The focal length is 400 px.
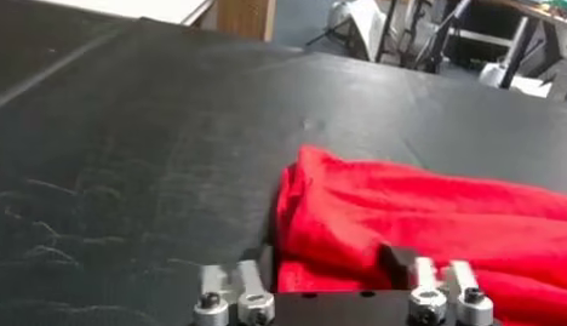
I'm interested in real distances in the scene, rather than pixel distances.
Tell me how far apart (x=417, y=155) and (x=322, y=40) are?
331.0cm

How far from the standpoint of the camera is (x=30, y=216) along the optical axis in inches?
8.89

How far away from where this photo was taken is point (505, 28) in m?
3.498

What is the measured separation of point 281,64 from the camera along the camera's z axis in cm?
49.4

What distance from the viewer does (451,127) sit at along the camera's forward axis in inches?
16.70

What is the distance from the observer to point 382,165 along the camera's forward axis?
0.949 ft

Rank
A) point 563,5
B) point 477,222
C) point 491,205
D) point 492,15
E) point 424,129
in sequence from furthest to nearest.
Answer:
point 492,15 > point 563,5 > point 424,129 > point 491,205 > point 477,222

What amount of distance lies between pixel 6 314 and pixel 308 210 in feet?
0.511

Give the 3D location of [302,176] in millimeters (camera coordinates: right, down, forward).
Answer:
(13, 9, 269)

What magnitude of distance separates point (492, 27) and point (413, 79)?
3.662 m

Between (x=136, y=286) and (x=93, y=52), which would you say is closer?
(x=136, y=286)

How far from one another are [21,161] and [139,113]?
0.322 feet

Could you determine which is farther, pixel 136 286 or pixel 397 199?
pixel 397 199

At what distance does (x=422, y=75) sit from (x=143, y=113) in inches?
15.33

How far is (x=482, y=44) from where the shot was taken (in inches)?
141.48

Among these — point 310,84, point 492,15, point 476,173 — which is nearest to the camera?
point 476,173

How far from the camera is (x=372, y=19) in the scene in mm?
3150

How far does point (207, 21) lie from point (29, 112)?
831mm

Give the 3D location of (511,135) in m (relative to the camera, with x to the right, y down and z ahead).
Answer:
(0.262, -0.032, 0.436)

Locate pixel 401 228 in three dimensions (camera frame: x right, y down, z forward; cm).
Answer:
(7.8, 4.3, 25.6)

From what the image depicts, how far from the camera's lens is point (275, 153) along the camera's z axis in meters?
0.322

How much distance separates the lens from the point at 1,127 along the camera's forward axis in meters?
0.292

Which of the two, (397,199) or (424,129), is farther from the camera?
(424,129)
